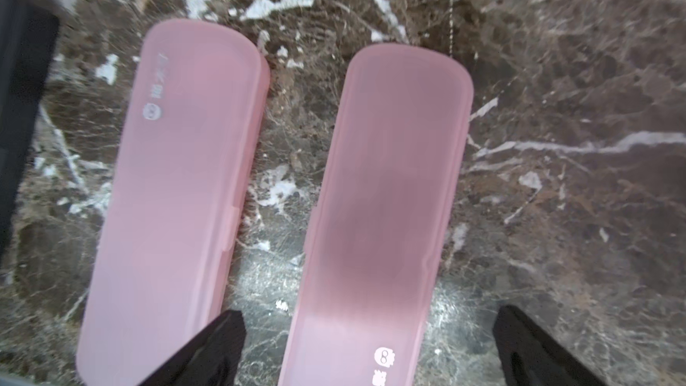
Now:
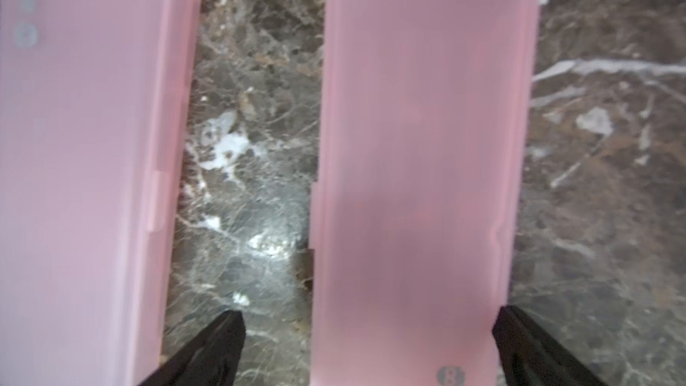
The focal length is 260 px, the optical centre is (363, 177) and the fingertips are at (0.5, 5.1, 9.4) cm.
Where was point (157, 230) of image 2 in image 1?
[227, 250]
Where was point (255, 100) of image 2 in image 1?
[302, 158]
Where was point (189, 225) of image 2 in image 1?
[245, 247]
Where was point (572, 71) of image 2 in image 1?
[514, 148]
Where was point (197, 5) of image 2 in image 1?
[266, 92]
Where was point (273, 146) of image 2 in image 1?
[313, 190]
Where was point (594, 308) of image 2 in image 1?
[538, 309]
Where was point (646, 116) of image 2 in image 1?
[561, 178]
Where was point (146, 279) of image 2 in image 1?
[215, 288]
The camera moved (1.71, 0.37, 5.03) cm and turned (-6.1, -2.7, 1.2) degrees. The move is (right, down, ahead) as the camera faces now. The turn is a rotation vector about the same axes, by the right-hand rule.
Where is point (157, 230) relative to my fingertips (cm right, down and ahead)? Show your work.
Same point in image 1: (227, 250)
Lens distortion: small
With the camera's turn undone = (227, 250) rotated by (6.1, 2.7, -1.2) degrees = (246, 222)
Disparity in x = 246 - 157 = 89 px
Pixels from centre = 246 - 363 = -117 px
Depth = (focal length * move right - pixels from centre * move ahead) / disparity = (260 * 1.71 - (-117) * 5.03) / 89 = (444.6 - (-588.51)) / 89 = 1033.11 / 89 = 11.6 cm
Right of the camera ≈ -9.2 cm
Down from the camera ≈ 2.2 cm
From the fingertips = (right, down, depth) - fingertips = (-9.2, 2.2, 11.6) - (0.5, 5.1, 9.4) = (-9.7, -2.9, 2.2) cm
Would closing now pinch that exact spot? no
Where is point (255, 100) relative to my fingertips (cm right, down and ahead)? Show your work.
Same point in image 1: (302, 158)
Lens distortion: small
With the camera's turn undone = (302, 158) rotated by (6.1, 2.7, -1.2) degrees = (313, 131)
Disparity in x = 313 - 255 = 58 px
Pixels from centre = 313 - 363 = -50 px
Depth = (focal length * move right - pixels from centre * move ahead) / disparity = (260 * 1.71 - (-50) * 5.03) / 58 = (444.6 - (-251.5)) / 58 = 696.1 / 58 = 12.0 cm
Right of the camera ≈ -5.0 cm
Down from the camera ≈ -3.3 cm
From the fingertips = (right, down, depth) - fingertips = (-5.0, -3.3, 12.0) - (0.5, 5.1, 9.4) = (-5.5, -8.4, 2.6) cm
Would closing now pinch that exact spot? no
